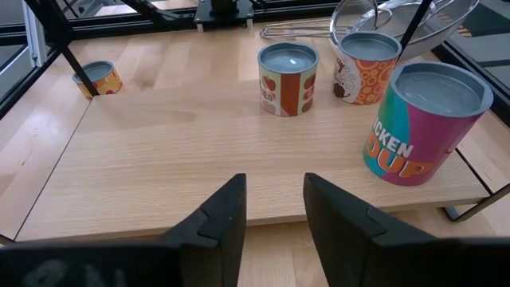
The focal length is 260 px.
**Which side of the green-and-red labelled can at <288, 58> is the inner side, facing the red-patterned can at <367, 50>, in the image, left or right?
a. right
b. left**
a

**Explaining to a person looking back at the camera: is the green-and-red labelled can at <288, 58> on their right or left relative to the red-patterned can at <367, 50>?
a. left
b. right**
b

